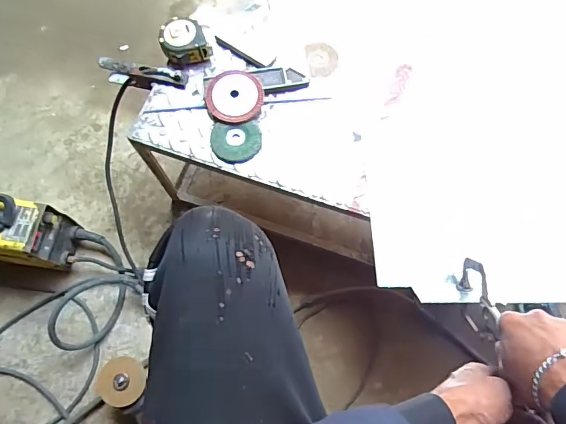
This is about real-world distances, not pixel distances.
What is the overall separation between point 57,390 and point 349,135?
75.8cm

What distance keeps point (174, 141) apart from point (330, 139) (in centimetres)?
26.2

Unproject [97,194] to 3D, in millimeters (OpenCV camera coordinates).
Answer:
(-439, -42, 1001)

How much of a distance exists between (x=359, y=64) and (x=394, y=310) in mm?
562

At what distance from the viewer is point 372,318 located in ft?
3.153

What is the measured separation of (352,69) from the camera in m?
0.736

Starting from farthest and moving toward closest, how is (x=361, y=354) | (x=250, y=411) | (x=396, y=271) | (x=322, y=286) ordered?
(x=322, y=286) > (x=361, y=354) > (x=396, y=271) > (x=250, y=411)

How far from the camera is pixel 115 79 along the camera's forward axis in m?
0.803

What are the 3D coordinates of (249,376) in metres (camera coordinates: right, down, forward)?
(-0.026, 0.130, 0.333)

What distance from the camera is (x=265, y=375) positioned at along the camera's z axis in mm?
339

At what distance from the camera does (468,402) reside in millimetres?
382

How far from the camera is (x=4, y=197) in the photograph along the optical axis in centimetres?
78.5

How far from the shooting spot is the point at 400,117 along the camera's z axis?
74.2 cm

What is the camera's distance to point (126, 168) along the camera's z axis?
1.023 m

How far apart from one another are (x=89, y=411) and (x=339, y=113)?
0.750 m

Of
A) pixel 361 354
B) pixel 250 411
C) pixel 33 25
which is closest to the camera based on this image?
pixel 250 411

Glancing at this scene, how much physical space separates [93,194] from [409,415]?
86.2 centimetres

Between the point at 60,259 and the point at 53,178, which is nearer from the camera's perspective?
the point at 60,259

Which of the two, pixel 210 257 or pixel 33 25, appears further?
pixel 33 25

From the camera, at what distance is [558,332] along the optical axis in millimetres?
385

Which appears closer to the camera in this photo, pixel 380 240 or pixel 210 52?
pixel 380 240

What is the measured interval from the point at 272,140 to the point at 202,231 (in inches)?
14.98

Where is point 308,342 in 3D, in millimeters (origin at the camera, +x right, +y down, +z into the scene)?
(49, 256, 829)
